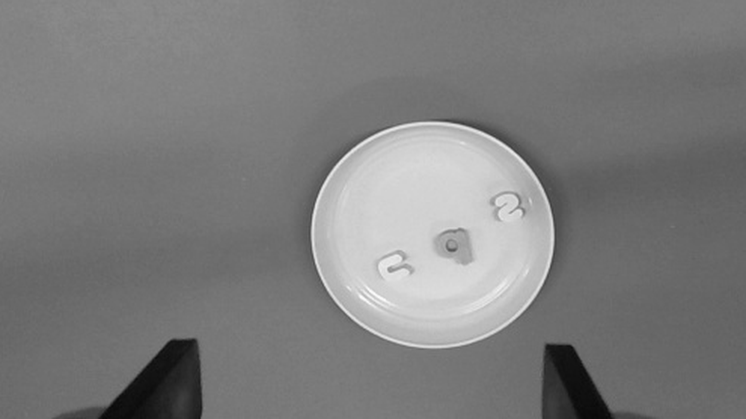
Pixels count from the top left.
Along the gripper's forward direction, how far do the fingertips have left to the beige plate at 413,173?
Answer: 32.3 centimeters
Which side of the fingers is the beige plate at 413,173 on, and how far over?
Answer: right by 1.3 centimeters
